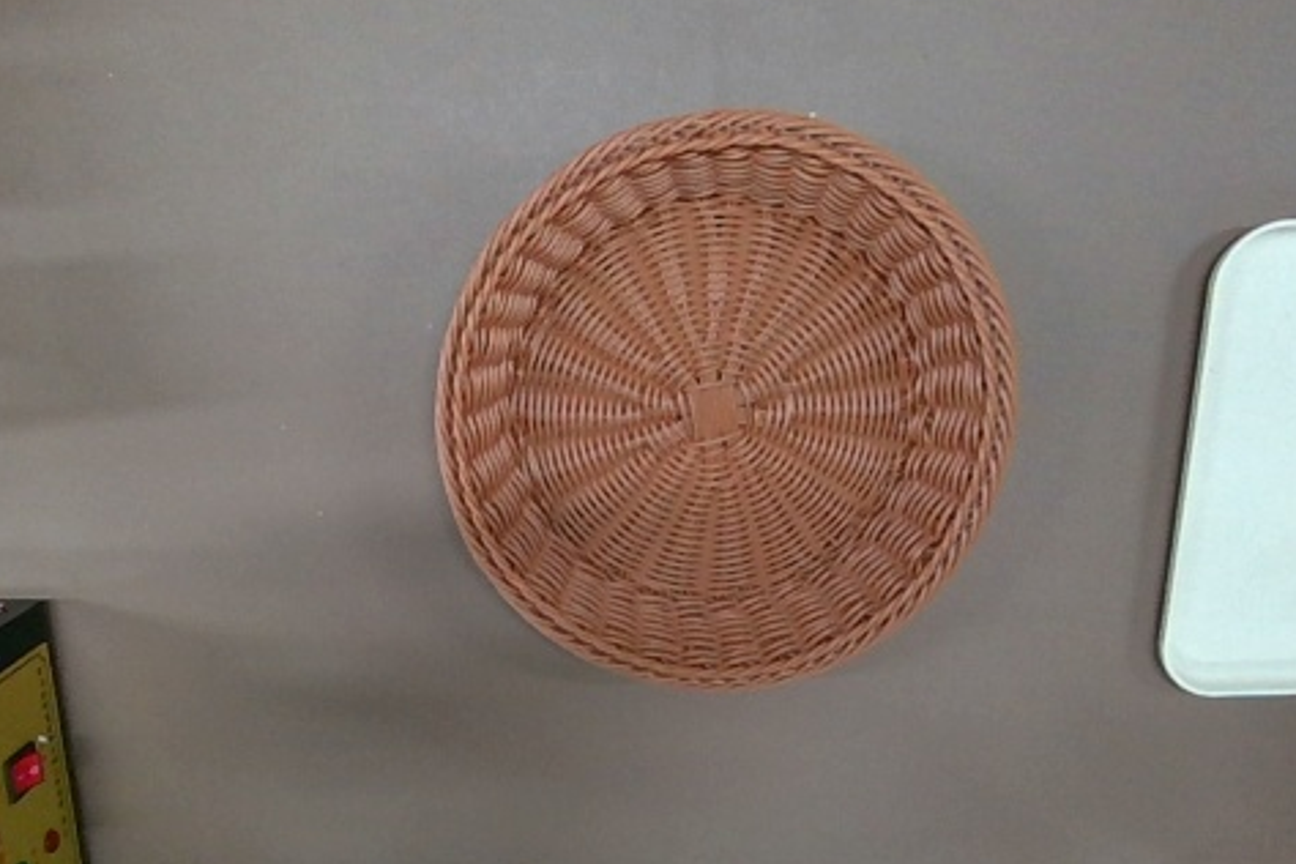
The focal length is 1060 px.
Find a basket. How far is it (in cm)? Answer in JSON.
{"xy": [725, 375], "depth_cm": 57.1}
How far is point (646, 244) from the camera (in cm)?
55.4
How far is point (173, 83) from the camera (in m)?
0.551
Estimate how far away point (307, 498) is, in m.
0.611
